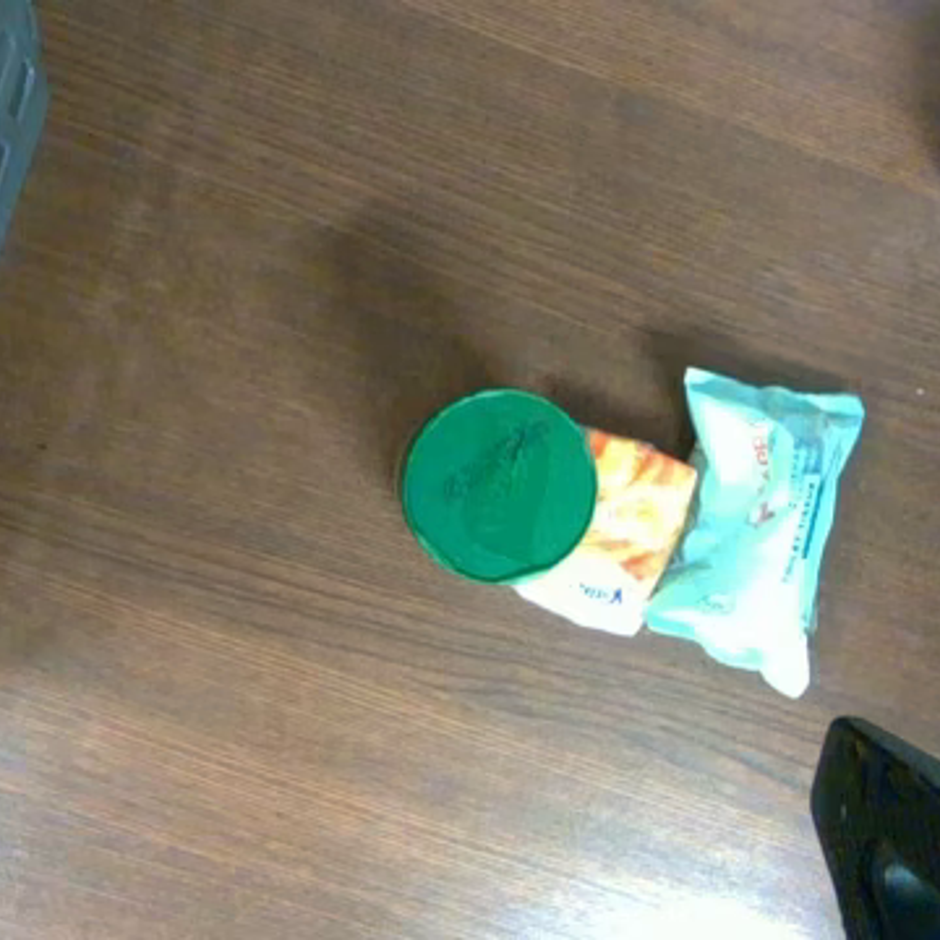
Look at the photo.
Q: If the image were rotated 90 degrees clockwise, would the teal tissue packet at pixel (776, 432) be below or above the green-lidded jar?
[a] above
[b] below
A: [b]
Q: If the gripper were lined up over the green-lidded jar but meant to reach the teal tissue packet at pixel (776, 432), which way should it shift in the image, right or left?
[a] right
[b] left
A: [a]
